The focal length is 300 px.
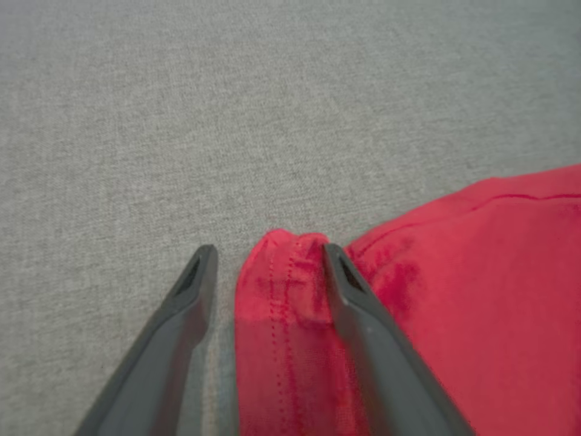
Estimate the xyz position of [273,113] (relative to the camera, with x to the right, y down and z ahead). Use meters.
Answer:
(-0.007, -0.047, 0.135)

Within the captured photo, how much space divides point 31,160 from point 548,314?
0.203m

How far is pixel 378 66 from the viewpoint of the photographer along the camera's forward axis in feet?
0.509

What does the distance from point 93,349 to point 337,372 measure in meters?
0.076

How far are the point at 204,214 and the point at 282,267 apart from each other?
3.6 centimetres

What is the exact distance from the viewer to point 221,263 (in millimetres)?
101

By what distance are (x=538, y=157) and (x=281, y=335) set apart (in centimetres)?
13.9

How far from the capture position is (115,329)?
89mm

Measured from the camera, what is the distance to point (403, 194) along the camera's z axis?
12.0cm

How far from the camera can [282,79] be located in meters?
0.146

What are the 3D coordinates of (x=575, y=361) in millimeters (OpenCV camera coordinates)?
(94, 47, 95)

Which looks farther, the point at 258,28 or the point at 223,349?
the point at 258,28

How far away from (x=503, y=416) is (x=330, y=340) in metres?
0.057

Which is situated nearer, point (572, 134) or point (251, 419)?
point (251, 419)

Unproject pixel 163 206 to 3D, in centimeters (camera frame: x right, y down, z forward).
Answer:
(-4.7, -0.4, 10.9)

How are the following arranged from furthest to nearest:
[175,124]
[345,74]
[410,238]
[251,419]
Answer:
[345,74], [175,124], [410,238], [251,419]

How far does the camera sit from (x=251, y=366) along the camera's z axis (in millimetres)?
88

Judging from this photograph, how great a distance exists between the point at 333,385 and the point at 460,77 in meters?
0.159

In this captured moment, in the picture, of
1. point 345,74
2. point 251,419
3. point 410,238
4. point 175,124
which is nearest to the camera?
point 251,419

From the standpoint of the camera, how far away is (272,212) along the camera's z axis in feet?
0.366

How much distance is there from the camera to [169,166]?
0.118 metres

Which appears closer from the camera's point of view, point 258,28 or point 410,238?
point 410,238

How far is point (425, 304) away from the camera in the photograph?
0.097m
